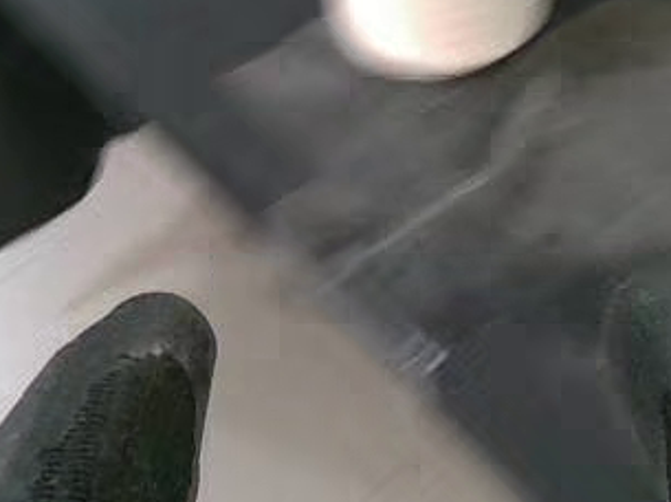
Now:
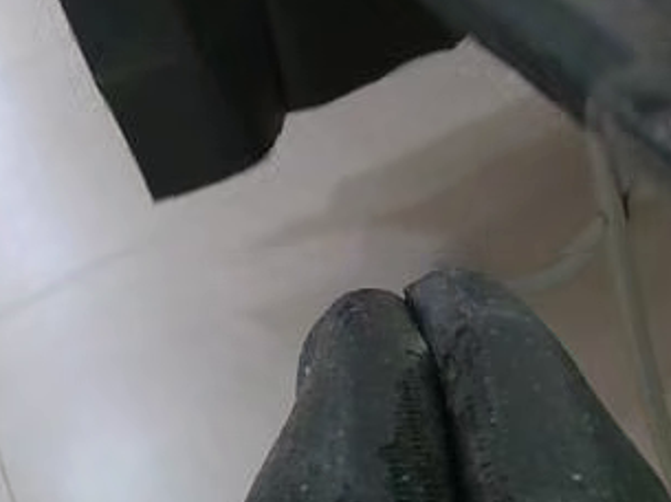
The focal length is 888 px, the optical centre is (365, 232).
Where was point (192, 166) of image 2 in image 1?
[8, 212]
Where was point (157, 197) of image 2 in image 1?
out of view
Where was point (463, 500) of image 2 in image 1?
on the gripper
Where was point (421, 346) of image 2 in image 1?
on the gripper
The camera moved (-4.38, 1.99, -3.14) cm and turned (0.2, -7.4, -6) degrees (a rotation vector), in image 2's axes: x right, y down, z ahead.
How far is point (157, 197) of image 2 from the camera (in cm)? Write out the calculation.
In image 1: out of view, so can't triangulate
Depth by eye ≈ 87.1 cm
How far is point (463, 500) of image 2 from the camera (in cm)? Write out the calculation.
In image 1: it moves with the camera, so can't triangulate
Depth by eye ≈ 6.5 cm
